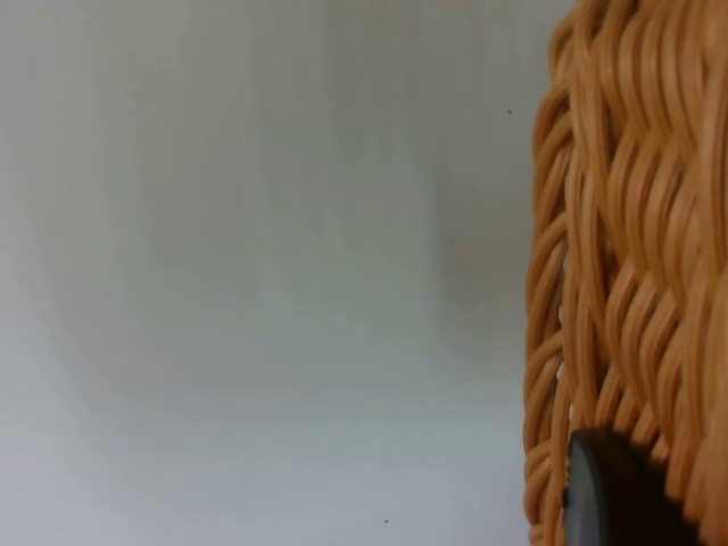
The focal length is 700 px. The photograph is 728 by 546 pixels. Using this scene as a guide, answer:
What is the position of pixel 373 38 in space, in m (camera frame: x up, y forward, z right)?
(0.077, 0.218, 0.002)

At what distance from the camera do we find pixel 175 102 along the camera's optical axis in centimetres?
19.2

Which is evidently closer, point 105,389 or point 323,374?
point 105,389

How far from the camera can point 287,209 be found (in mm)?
214

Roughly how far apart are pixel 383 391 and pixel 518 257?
73mm

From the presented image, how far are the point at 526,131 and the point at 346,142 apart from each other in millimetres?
73

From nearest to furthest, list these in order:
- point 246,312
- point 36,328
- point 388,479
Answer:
point 36,328 → point 246,312 → point 388,479

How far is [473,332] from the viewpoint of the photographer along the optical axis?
25.9cm

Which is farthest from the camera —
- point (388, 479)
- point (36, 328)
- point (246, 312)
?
point (388, 479)

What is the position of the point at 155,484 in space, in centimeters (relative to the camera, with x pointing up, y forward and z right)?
(-5.9, 20.8, -6.3)

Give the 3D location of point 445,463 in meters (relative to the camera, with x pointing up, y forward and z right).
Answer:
(-0.067, 0.264, 0.029)

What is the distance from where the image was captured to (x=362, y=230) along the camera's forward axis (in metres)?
0.228

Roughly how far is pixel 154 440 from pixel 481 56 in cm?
16.3

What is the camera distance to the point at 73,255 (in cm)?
18.6

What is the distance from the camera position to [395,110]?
0.742ft

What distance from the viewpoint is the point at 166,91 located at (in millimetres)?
190

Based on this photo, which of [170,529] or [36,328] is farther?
[170,529]

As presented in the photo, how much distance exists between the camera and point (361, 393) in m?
0.239

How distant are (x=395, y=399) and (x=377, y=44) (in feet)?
0.391

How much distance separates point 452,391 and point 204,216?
114 mm

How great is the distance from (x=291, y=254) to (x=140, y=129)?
5.7 centimetres

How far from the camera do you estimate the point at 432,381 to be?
0.832 feet

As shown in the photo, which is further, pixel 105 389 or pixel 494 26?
pixel 494 26
